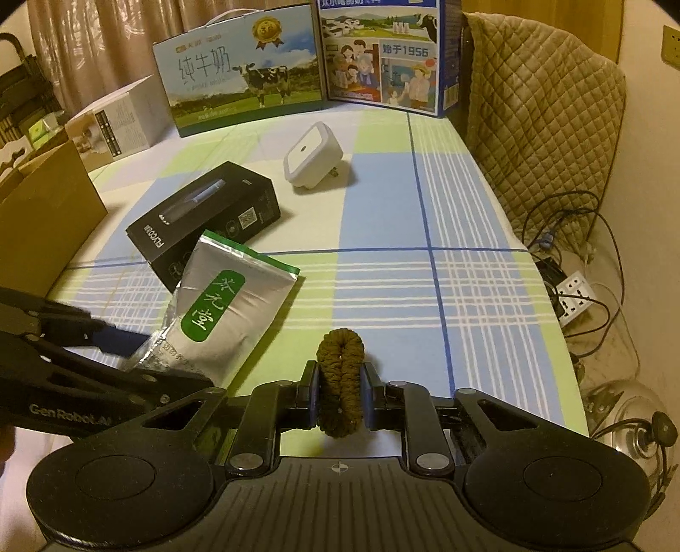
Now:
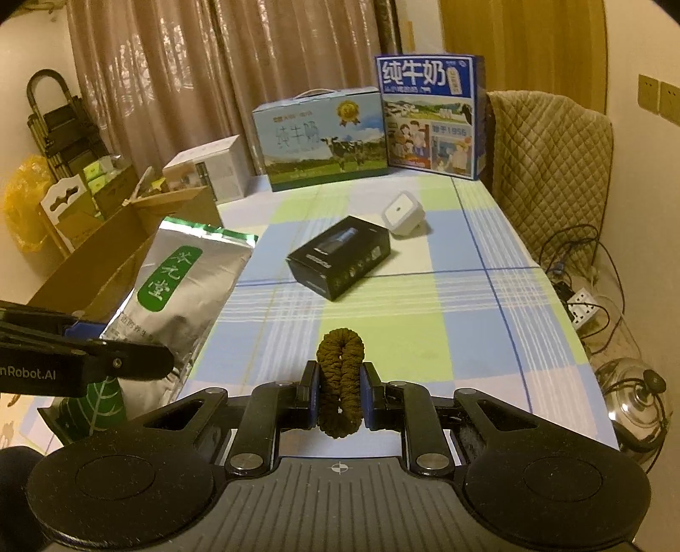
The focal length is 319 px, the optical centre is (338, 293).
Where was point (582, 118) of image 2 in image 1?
[589, 62]
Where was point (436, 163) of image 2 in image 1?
[388, 94]
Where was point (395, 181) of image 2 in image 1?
[330, 117]
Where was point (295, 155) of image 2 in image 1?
[202, 91]
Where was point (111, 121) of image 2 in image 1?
[63, 76]
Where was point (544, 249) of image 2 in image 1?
[531, 215]
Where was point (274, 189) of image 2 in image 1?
[182, 134]
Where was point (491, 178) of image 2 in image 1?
[466, 120]
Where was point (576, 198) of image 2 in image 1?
[575, 158]
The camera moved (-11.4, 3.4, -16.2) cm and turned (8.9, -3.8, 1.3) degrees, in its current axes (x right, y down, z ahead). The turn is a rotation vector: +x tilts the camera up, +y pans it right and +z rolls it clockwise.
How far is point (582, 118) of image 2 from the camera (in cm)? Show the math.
In image 1: (589, 62)
Lens distortion: too large to triangulate
Depth by eye ≈ 54.7 cm
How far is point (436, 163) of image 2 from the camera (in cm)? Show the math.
In image 1: (388, 94)
Lens distortion: too large to triangulate
Depth by eye ≈ 64.9 cm
